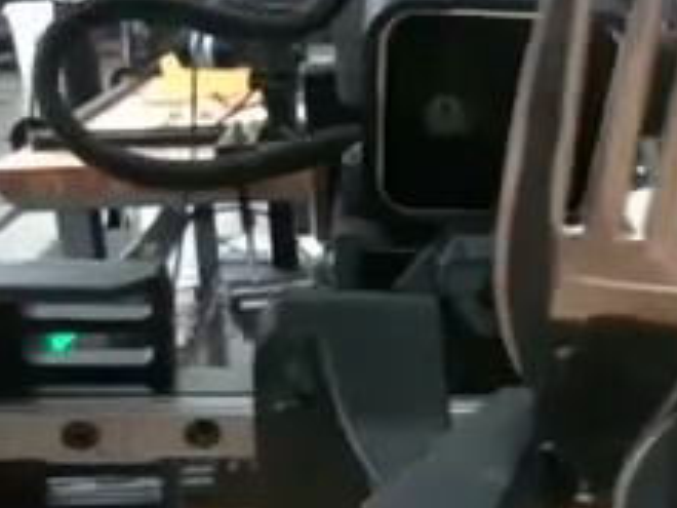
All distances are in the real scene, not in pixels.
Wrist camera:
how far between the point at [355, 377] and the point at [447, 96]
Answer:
5.9 cm
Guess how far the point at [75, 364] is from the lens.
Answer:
18.8 cm
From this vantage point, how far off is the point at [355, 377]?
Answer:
15.8 cm
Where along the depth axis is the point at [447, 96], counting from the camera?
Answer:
18.7 cm
